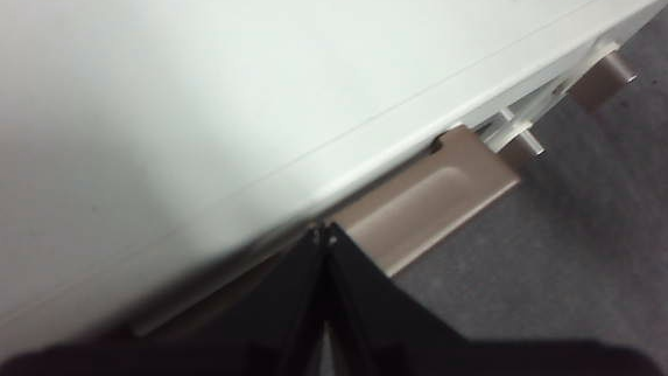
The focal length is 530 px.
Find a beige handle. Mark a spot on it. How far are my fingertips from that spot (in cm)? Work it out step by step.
Where the fingertips would meet: pixel (328, 261), depth ~ 12.3 cm
Beige handle: pixel (438, 203), depth ~ 16.3 cm
Ahead = object depth - fingertip depth = 16.3 - 12.3 = 4.0 cm
Right of the fingertips ~ 3.4 cm
Down from the fingertips ~ -0.8 cm
Distance = sqrt(ahead**2 + right**2 + down**2) = sqrt(4.0**2 + 3.4**2 + (-0.8)**2) = 5.3 cm
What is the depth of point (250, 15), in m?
0.171
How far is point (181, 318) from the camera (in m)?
0.138
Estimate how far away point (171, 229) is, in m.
0.132
